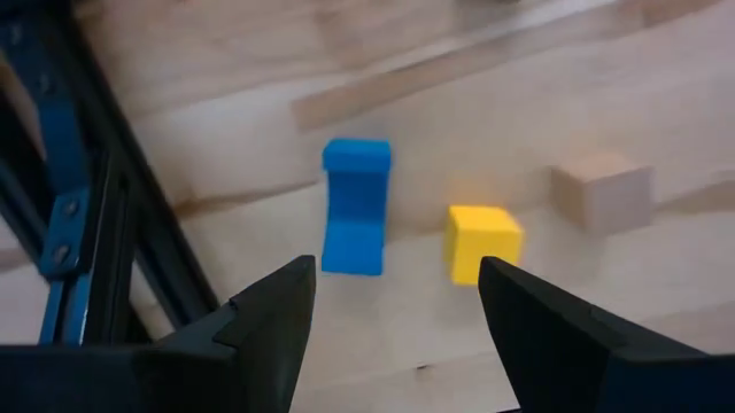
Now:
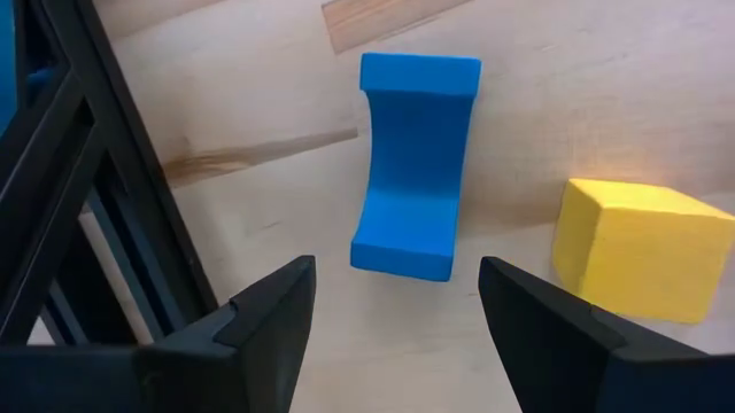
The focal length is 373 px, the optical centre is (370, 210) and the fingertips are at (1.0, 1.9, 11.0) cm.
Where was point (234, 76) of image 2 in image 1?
[229, 146]
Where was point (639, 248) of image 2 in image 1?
[481, 247]
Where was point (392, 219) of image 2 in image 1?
[345, 239]
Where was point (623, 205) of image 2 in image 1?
[469, 227]
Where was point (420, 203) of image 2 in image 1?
[361, 226]
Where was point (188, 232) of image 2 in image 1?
[194, 254]
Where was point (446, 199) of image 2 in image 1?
[377, 222]
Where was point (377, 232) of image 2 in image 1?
[337, 248]
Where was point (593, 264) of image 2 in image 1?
[460, 258]
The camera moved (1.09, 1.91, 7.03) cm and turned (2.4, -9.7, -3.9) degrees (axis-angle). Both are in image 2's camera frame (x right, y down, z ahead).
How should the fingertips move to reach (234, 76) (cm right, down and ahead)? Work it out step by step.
In image 1: (229, 146)
Lens distortion: small
Without the rotation = (229, 146) rotated by (-2.4, 9.7, 3.9) degrees = (302, 158)
Parallax in y = 158 − 76 = 82 px
Pixels from centre = 158 − 210 = -52 px
Depth = (focal length × move down − pixels from centre × move ahead) / parallax = (373 × 1.91 − (-52) × 7.03) / 82 = (712.43 − (-365.56)) / 82 = 1077.99 / 82 = 13.1 cm
Right of the camera = (x − centre x) × depth / focal length = (234 − 370) × 13.1 / 373 = -4.8 cm
Down from the camera = (y − centre y) × depth / focal length = (76 − 210) × 13.1 / 373 = -4.7 cm
From the fingertips = (right, down, depth) − fingertips = (-4.8, -4.7, 13.1) − (1.0, 1.9, 11.0) = (-5.8, -6.6, 2.1) cm
Between the fingers? no
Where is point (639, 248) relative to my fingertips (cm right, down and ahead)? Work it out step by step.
In image 1: (481, 247)
Lens distortion: small
Without the rotation = (481, 247) rotated by (-2.4, 9.7, 3.9) degrees = (551, 276)
Parallax in x = 551 − 639 = -88 px
Pixels from centre = 551 − 370 = 181 px
Depth = (focal length × move right − pixels from centre × move ahead) / parallax = (373 × 1.09 − 181 × 7.03) / (-88) = (406.57 − 1272.43) / (-88) = -865.86 / (-88) = 9.8 cm
Right of the camera = (x − centre x) × depth / focal length = (639 − 370) × 9.8 / 373 = 7.1 cm
Down from the camera = (y − centre y) × depth / focal length = (248 − 210) × 9.8 / 373 = 1.0 cm
From the fingertips = (right, down, depth) − fingertips = (7.1, 1.0, 9.8) − (1.0, 1.9, 11.0) = (6.1, -0.9, -1.2) cm
Between the fingers? no
